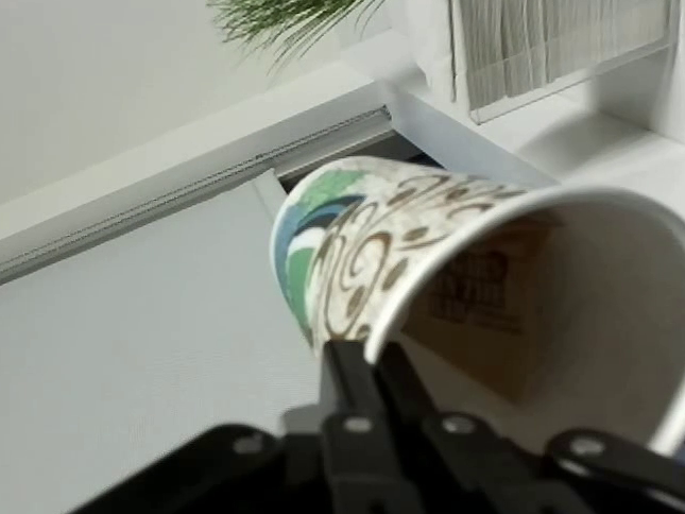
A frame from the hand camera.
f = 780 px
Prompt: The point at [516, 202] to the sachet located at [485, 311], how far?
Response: ~0.076 metres.

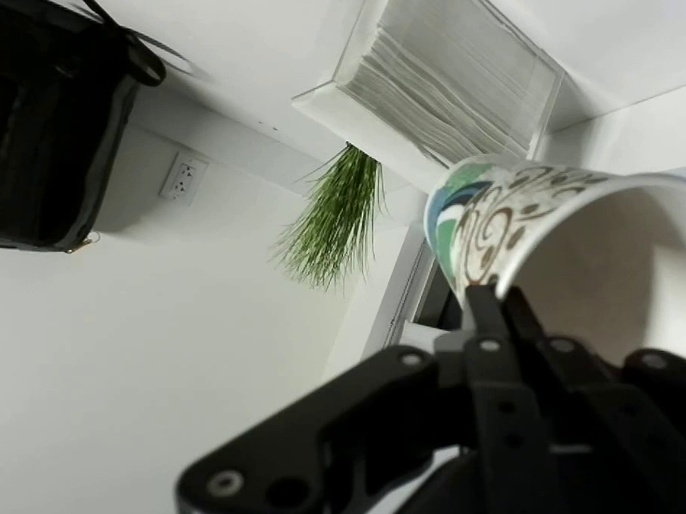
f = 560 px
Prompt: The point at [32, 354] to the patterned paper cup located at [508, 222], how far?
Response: ~1.187 metres.

